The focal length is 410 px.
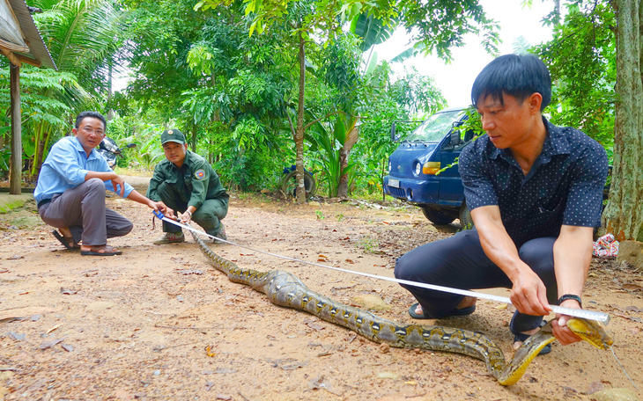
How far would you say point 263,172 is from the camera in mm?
13422

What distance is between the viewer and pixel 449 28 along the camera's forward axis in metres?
6.21

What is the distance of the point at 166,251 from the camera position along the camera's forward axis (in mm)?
5617

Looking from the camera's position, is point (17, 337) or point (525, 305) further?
point (17, 337)

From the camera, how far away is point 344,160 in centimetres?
1475

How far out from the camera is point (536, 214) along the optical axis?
2.58 meters

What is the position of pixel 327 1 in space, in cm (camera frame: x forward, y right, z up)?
(489, 7, 237)

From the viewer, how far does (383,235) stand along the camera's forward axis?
7.64 m

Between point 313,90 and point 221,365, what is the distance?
12.9 meters

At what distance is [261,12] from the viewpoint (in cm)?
493

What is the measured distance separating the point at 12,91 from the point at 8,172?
5632 mm

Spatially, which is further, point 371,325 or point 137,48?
point 137,48

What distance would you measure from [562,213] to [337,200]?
11376 mm

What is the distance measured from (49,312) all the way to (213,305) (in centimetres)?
118

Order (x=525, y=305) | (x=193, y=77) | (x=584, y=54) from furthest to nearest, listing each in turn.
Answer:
(x=193, y=77)
(x=584, y=54)
(x=525, y=305)

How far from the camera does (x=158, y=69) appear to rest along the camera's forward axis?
1564cm

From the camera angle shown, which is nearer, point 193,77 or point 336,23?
point 336,23

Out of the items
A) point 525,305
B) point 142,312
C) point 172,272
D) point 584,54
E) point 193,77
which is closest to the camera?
point 525,305

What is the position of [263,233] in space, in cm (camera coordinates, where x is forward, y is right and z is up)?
(762, -107, -61)

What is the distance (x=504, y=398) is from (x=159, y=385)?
179 centimetres

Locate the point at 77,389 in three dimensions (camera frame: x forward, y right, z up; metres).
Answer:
(2.07, -1.23, -0.95)

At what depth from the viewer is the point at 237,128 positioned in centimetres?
1216

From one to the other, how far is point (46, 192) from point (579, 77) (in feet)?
23.7
